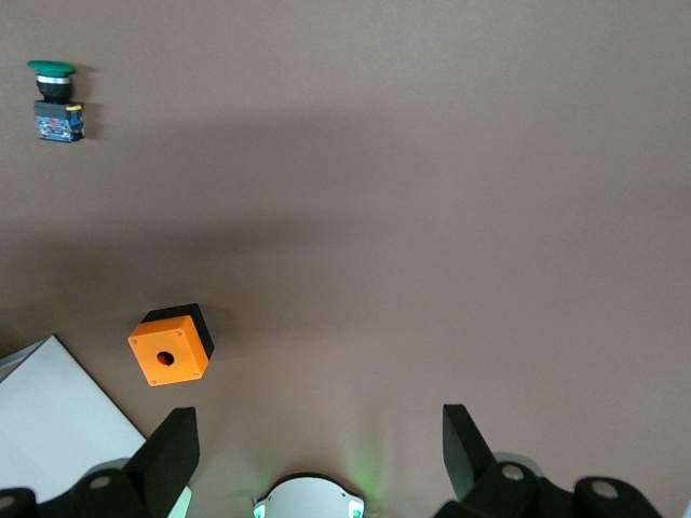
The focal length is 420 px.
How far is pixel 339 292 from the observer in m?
0.559

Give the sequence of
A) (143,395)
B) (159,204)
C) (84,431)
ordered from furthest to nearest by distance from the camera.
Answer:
(143,395) > (84,431) > (159,204)

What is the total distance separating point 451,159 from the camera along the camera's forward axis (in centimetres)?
49.0

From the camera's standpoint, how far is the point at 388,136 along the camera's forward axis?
478 mm

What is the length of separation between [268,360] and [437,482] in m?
0.374

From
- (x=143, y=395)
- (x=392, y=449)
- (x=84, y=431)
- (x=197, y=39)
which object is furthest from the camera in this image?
(x=392, y=449)

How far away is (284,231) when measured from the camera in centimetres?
52.3

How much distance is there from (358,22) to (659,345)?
1.976ft

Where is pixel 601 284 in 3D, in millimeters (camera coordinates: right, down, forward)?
(343, 32, 560)

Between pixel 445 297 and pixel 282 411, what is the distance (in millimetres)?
305

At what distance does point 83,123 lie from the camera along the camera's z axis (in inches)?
18.35

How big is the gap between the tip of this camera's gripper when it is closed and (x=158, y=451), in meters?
0.063

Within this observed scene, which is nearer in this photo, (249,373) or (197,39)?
(197,39)

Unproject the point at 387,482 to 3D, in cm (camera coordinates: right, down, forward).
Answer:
(6.7, 38.0, 71.0)

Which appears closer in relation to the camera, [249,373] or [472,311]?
[472,311]

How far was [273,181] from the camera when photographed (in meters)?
0.498

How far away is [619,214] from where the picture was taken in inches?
20.48

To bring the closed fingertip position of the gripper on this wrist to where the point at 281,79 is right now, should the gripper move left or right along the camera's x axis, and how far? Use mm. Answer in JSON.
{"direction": "left", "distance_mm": 62}

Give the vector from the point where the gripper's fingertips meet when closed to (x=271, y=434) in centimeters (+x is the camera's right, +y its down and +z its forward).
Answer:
(-11.0, 21.6, 49.7)

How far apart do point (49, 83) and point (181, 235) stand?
20.5 cm

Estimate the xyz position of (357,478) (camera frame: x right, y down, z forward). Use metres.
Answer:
(0.017, 0.369, 0.704)

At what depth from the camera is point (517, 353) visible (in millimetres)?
604

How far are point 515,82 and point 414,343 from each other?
0.355 metres

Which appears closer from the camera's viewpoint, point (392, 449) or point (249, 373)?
point (249, 373)

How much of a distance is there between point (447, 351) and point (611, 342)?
23.8 cm

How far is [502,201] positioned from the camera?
1.678 feet

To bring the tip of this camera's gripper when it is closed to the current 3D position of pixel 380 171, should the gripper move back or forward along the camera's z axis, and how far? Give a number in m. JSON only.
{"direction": "forward", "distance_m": 0.330}
